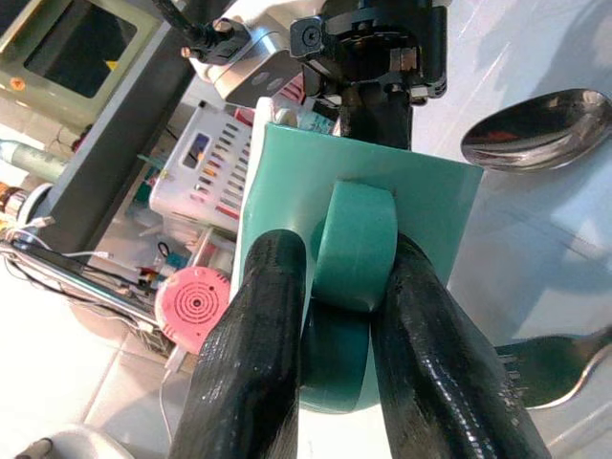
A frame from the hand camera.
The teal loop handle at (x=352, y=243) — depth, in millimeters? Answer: 77 mm
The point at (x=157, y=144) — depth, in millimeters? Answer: 1002 mm
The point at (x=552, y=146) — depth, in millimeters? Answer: 154 mm
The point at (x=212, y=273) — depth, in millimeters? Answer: 662 mm
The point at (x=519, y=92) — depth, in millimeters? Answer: 204 mm
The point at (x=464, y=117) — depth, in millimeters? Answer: 254 mm
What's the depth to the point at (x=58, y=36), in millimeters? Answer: 755 mm
